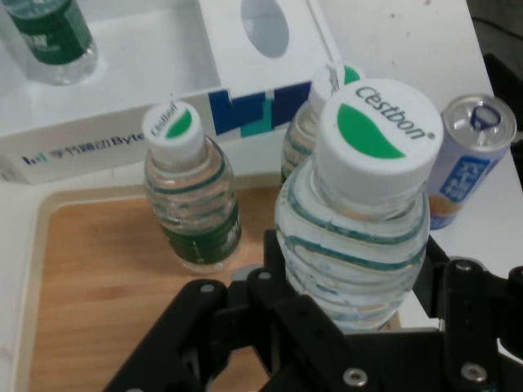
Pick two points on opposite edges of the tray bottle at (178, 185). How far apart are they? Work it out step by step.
Physical size: about 5.9 cm
Endpoints: (145, 190), (233, 178)
Size in the image = sqrt((233 - 145)^2 + (190 - 178)^2) = 89 px
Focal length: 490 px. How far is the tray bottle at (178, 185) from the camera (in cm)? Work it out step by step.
Depth = focal length * physical size / size in the image = 490 * 5.9 / 89 = 32.5 cm
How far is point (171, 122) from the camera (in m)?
0.28
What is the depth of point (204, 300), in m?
0.13
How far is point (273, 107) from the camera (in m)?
0.48
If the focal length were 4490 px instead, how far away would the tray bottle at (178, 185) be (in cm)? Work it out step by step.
Depth = focal length * physical size / size in the image = 4490 * 5.9 / 89 = 297.7 cm
